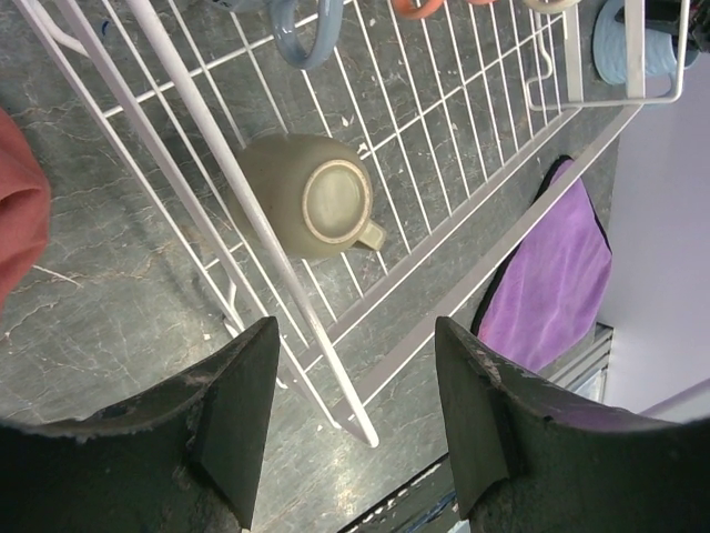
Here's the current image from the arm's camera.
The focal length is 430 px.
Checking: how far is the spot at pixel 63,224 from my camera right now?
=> around 8.7 inches
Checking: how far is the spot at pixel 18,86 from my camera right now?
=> around 7.8 inches
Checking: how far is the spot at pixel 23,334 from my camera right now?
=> around 8.6 inches
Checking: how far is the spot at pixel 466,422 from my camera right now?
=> around 4.1 inches
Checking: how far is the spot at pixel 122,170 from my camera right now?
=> around 9.2 inches
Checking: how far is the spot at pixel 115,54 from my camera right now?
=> around 8.7 inches
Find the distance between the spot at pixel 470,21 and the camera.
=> around 15.1 inches
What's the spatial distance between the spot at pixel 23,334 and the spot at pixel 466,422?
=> around 9.0 inches
